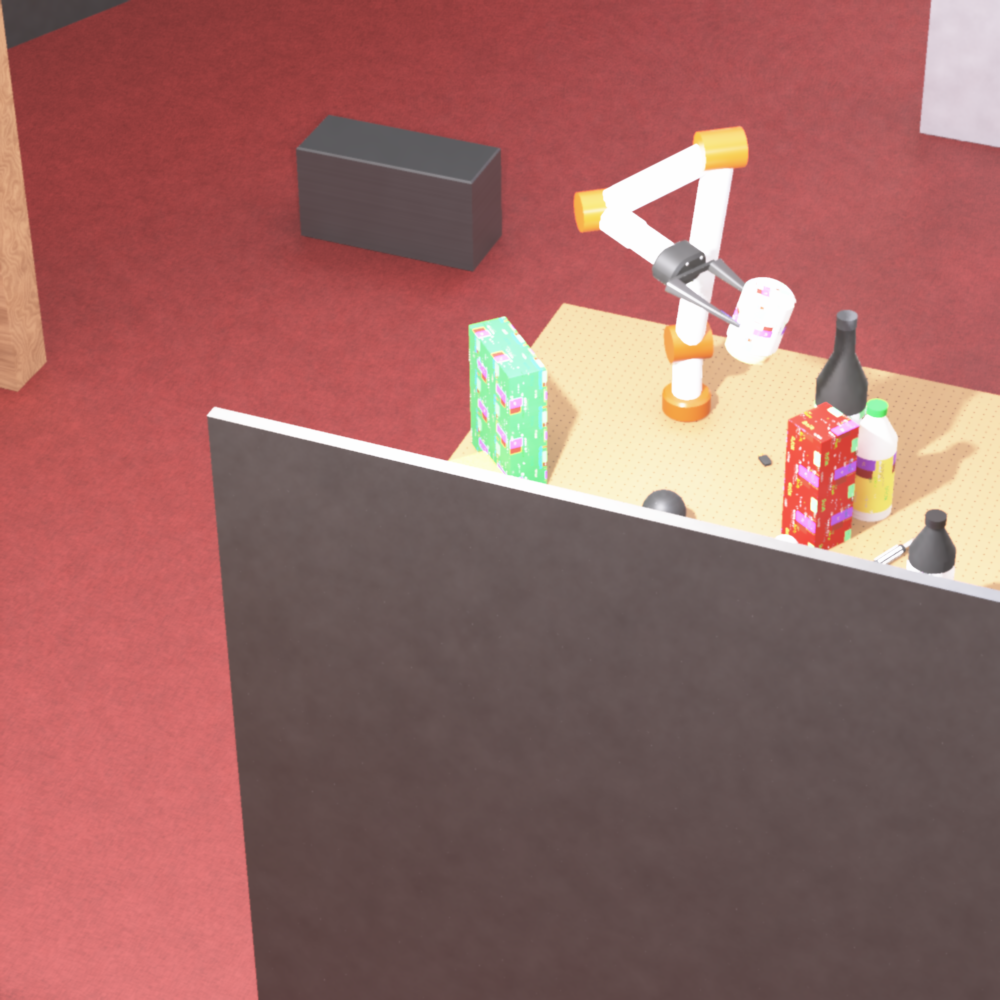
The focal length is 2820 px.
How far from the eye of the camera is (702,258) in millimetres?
3994

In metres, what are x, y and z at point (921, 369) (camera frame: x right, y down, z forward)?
(0.885, -0.274, 5.919)

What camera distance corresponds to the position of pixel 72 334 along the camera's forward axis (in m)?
6.061

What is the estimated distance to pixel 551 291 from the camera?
6180 millimetres

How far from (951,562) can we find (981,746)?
0.622 m

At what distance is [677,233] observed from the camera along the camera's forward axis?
6.372 metres

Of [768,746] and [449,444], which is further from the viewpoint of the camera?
[449,444]

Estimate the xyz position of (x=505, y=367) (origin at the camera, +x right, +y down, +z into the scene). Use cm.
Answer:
(0.8, -19.3, 410.6)

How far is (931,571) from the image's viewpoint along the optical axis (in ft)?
12.684

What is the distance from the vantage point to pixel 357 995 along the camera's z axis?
398.3 cm

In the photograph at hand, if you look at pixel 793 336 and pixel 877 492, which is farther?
pixel 793 336

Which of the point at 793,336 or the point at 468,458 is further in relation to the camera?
the point at 793,336

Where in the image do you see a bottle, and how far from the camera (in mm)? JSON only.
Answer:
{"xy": [874, 464], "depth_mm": 4096}

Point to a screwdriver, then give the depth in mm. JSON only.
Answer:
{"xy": [892, 553], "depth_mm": 4071}

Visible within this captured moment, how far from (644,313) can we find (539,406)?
200.2 cm

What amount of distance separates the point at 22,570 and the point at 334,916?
1697 mm

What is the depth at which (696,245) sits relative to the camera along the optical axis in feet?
13.533

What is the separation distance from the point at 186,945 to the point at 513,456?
1.038 m

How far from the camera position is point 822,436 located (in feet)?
13.054
